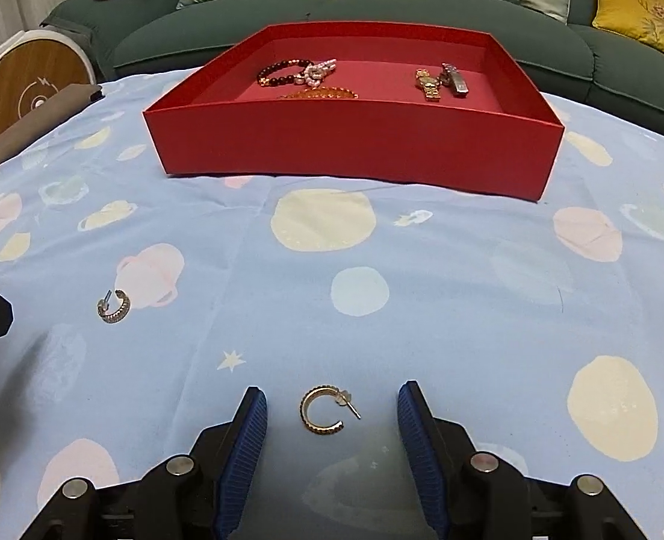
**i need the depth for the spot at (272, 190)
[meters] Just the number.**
0.208

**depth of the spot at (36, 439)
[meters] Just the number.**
0.112

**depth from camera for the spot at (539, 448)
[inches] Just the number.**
4.1

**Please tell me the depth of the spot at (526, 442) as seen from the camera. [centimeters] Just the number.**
10.6

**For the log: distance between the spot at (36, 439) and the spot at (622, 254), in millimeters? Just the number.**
310

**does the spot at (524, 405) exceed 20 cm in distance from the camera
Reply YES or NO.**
NO

